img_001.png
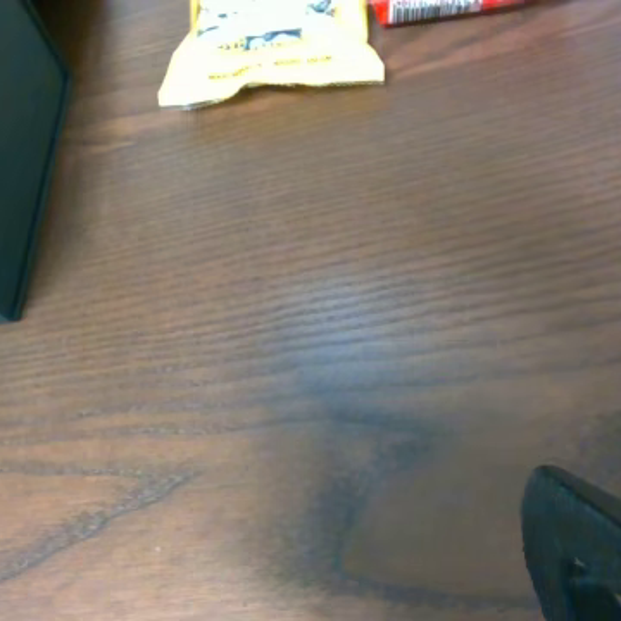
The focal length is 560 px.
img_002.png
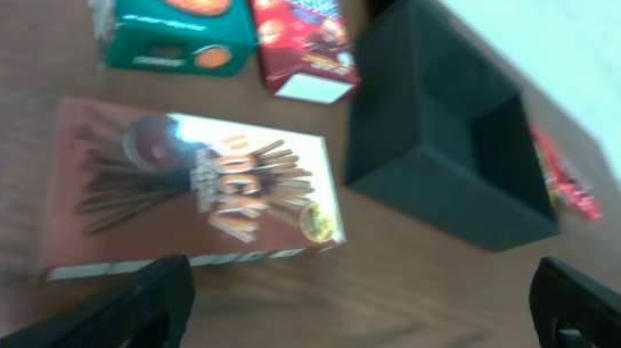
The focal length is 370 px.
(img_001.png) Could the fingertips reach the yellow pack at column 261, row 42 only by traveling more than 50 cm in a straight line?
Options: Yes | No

No

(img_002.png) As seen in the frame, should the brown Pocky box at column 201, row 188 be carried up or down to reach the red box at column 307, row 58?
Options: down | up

up

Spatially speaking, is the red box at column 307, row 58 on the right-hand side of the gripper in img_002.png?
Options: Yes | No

No

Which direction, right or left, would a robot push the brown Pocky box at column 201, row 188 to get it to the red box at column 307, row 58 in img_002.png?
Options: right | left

right

